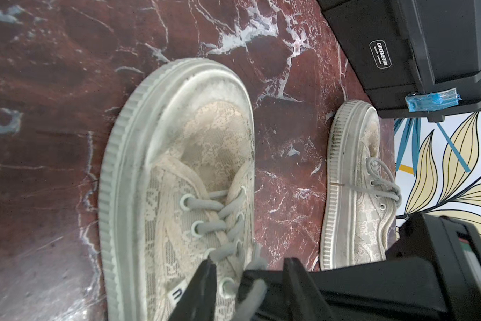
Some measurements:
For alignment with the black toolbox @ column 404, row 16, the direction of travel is right.
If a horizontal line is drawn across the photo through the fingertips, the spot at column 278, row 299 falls below it.
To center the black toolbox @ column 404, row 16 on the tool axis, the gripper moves 0.20 m right and 0.08 m up.
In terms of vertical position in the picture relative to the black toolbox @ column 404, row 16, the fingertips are further down.
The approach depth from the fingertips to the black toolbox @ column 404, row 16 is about 0.27 m.
